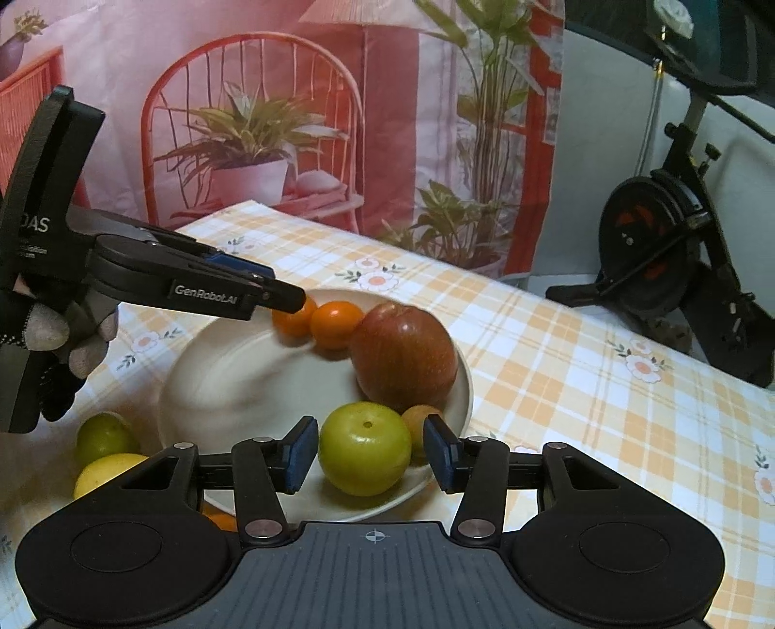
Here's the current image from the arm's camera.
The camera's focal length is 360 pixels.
For my lab report, what is the width of the red apple at (402, 352)? Round it. Looks like 0.06m.
Can you see whether the orange at (332, 324) or the green apple at (364, 453) is farther from the camera? The orange is further away.
What's the depth to the beige plate? Round it. It's about 0.24m away.
Camera-to-red apple at (402, 352) range? Round it. About 0.19m from the camera.
